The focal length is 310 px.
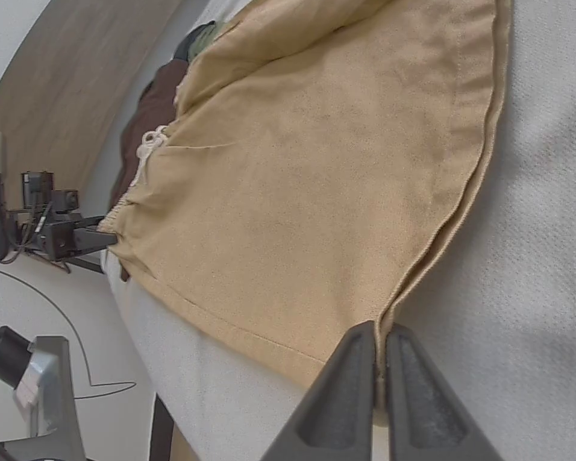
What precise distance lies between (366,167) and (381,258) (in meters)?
0.048

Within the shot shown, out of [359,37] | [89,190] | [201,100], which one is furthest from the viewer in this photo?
[89,190]

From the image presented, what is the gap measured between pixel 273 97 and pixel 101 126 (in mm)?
922

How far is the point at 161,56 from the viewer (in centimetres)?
99.1

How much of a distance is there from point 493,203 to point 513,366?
0.193 feet

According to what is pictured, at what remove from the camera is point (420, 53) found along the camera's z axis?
5.34 inches

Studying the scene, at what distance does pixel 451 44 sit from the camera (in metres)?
0.119

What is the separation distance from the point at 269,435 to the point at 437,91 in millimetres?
210

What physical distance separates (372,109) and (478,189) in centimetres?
8.0

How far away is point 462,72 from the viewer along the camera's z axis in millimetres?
112

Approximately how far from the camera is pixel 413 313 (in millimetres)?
116

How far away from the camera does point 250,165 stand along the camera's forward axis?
0.795 ft

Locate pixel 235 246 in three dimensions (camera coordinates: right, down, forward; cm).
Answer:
(-3.7, 1.1, 22.9)

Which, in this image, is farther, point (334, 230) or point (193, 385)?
point (193, 385)

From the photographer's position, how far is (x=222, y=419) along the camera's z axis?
0.219 metres

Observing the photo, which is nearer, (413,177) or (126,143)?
(413,177)

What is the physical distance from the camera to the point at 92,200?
3.127ft

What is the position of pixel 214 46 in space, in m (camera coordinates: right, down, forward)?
(-0.084, -0.180, 0.287)

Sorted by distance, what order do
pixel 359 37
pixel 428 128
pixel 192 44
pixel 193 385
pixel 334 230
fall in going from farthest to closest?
1. pixel 192 44
2. pixel 193 385
3. pixel 359 37
4. pixel 334 230
5. pixel 428 128

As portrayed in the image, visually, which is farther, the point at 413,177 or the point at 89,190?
the point at 89,190

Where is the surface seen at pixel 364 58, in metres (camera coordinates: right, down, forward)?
(0.044, -0.107, 0.172)

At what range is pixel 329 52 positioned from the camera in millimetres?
208

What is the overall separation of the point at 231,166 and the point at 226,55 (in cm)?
11.7
